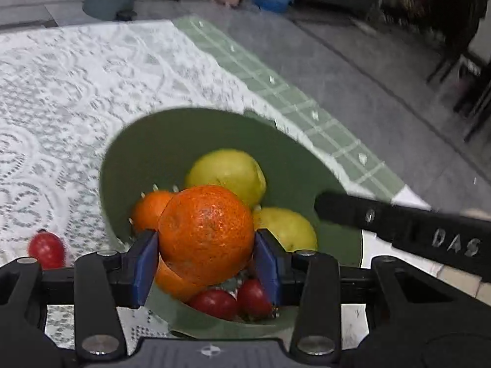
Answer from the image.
Input: If the gripper is at the image centre, which way, right or left, must it move in the image to reach the green bowl at <157, 149>?
Output: left
Input: After mirroring the image top-to-bottom, is the green bowl at <157, 149> on the right or left side?
Output: left
Input: In a re-render with exponential distance fog, which would show weaker contrast, the yellow fruit at <233, 169> or the orange at <206, 227>?
Output: the yellow fruit
Input: After mirroring the image top-to-bottom, which would appear higher, the yellow fruit at <233, 169> or the orange at <206, 227>?
Output: the orange
